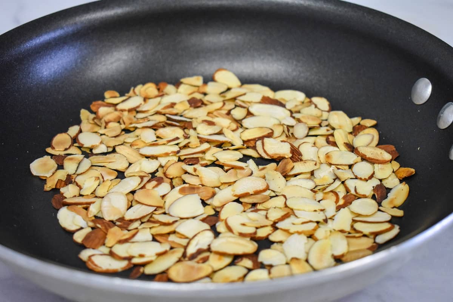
Could you estimate how far the pile of sliced almonds at (222, 183) is from the camera?
A. 19 centimetres
B. 34 centimetres
B. 34 centimetres
Determine whether the pale almond slice at (233, 245) is located at a distance greater than 20 centimetres from the camera.
A. No
B. Yes
B. Yes
From where this photo was taken, how far away is pixel (324, 144)?
A. 36 centimetres
B. 22 centimetres
A. 36 centimetres
